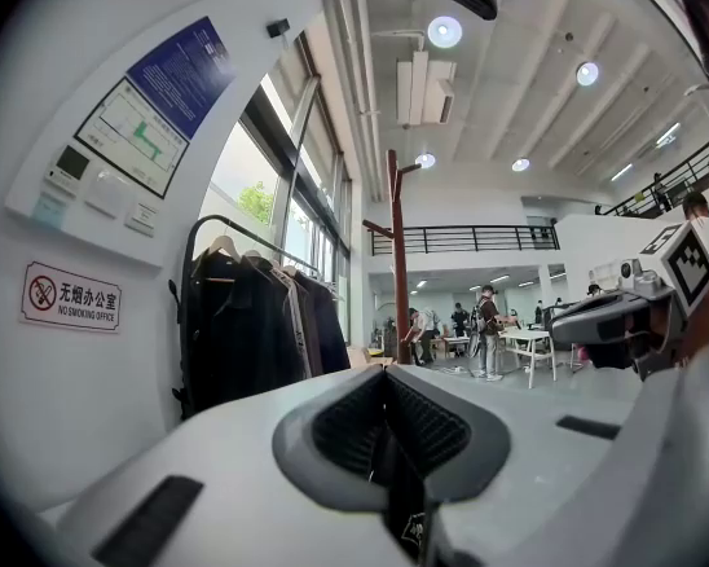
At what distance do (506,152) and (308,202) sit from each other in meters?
6.24

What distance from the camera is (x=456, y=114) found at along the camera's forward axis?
3.27m

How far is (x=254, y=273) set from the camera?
575mm

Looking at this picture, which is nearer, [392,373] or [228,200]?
[392,373]

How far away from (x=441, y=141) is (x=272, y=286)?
573.2 centimetres

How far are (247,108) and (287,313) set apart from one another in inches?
54.36

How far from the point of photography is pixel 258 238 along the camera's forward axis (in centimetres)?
80.3

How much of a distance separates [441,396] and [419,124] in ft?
18.07

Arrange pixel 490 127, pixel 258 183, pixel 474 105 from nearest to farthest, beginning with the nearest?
pixel 258 183 → pixel 474 105 → pixel 490 127

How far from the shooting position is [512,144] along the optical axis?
12.367ft

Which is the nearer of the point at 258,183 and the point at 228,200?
the point at 228,200

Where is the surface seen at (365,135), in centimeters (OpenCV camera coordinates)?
(15.4, -304.1, 338.9)

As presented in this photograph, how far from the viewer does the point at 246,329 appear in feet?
1.71

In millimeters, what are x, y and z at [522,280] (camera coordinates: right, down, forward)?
(5297, -37, 4895)

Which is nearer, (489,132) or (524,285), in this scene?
(489,132)

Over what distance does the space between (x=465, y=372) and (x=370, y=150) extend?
5074mm

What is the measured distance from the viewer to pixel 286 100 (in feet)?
5.25

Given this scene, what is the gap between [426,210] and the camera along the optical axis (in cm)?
513.1

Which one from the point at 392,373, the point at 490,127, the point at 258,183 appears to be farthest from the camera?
the point at 490,127

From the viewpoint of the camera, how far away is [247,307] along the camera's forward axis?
0.54m

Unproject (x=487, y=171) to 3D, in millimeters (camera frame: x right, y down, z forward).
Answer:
(4162, -3584, 4789)

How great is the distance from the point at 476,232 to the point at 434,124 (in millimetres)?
3128

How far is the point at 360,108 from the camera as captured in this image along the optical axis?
8.990ft
